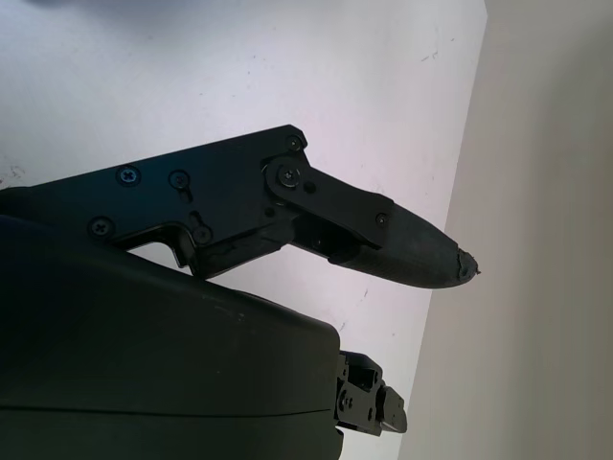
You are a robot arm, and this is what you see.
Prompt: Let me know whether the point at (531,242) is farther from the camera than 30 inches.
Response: No.

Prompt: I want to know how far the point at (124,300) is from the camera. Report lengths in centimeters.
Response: 5.8

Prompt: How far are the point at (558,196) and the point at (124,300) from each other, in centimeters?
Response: 60.6

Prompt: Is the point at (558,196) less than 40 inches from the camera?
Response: Yes.

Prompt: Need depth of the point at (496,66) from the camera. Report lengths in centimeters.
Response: 65.8

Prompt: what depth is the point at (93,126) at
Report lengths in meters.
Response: 0.178

